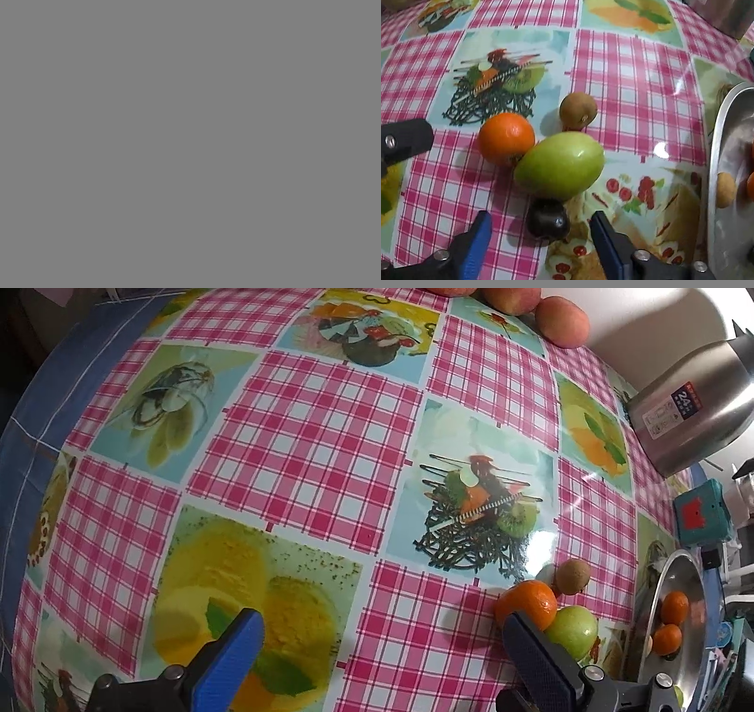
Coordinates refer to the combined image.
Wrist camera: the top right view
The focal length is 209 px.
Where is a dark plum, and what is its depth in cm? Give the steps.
Position in the image: (547, 222)
Edge pixels: (526, 219), (569, 221)
Span in the image = √((569 - 526)² + (221 - 219)²) = 43 px
True span ≈ 2.6 cm
Distance = focal length · true span / span in the image = 209 · 2.6 / 43 = 12.6 cm
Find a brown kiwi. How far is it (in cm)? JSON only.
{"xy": [578, 110], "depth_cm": 12.9}
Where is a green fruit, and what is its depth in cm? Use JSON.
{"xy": [558, 166], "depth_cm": 10.9}
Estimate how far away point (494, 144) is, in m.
0.12
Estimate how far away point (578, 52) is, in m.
0.17
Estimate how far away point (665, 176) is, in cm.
13.3
